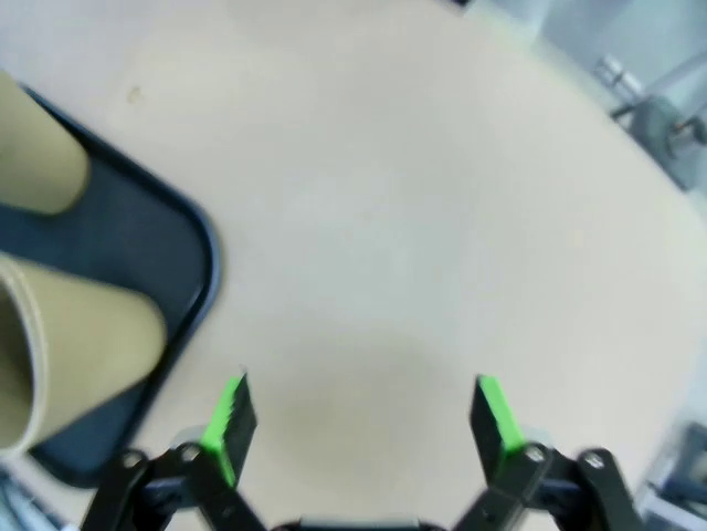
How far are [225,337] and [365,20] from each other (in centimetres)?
28.5

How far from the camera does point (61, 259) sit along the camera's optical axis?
25.9 cm

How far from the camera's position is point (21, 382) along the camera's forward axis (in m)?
0.161

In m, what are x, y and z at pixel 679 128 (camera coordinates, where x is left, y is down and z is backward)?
(-1.023, -0.462, -0.907)

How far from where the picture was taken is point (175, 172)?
10.80 inches

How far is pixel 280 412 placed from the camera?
27.0cm

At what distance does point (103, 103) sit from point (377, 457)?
14.30 inches

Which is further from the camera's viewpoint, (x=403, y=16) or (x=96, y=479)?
(x=403, y=16)

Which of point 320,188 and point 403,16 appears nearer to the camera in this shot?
point 320,188

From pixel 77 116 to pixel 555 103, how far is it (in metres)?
0.426

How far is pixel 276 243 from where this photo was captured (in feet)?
0.912

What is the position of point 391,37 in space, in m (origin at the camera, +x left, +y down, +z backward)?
(-0.030, -0.204, -0.301)

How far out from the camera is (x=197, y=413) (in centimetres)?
26.4

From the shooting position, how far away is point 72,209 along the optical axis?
0.261 m

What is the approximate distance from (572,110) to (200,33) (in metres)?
0.343

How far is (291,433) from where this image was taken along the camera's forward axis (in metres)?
0.270
